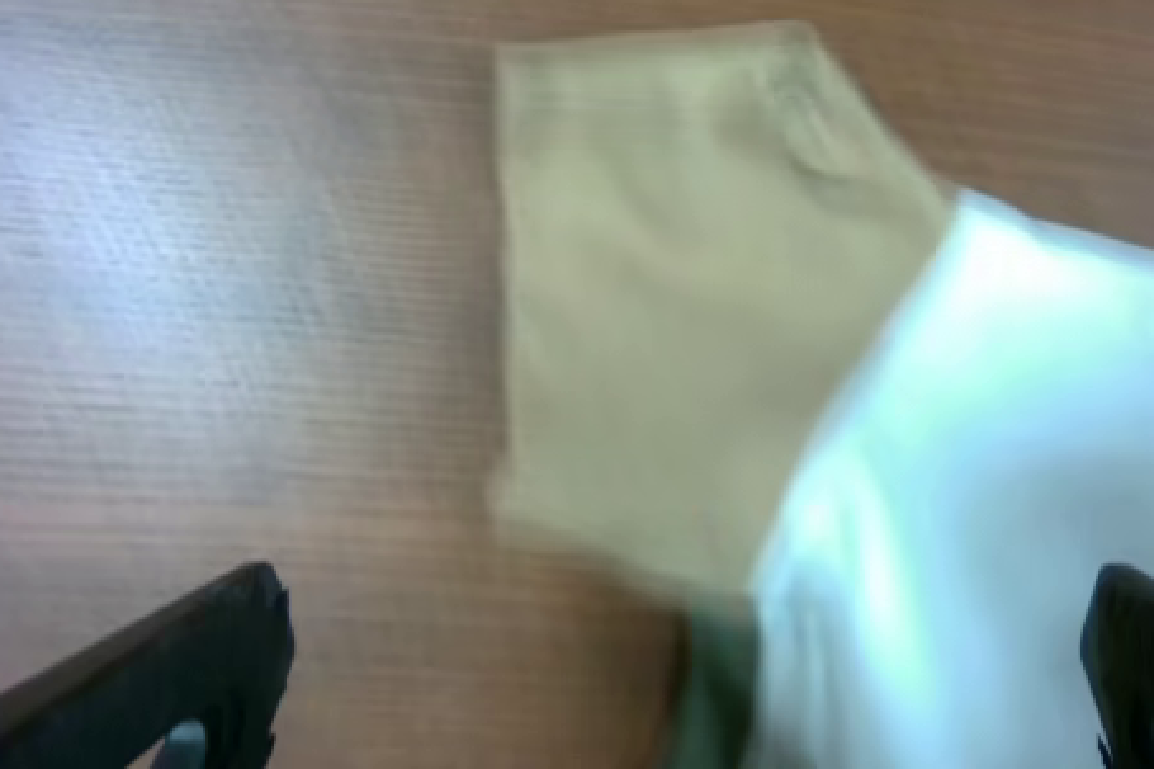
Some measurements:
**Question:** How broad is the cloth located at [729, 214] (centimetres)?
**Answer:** The cloth located at [729, 214] is roughly 8.1 cm across.

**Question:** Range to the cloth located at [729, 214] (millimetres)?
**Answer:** In camera coordinates, the cloth located at [729, 214] has a depth of 180 mm.

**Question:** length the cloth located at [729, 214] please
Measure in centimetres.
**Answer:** Based on the photo, the length of the cloth located at [729, 214] is estimated at 12.3 cm.

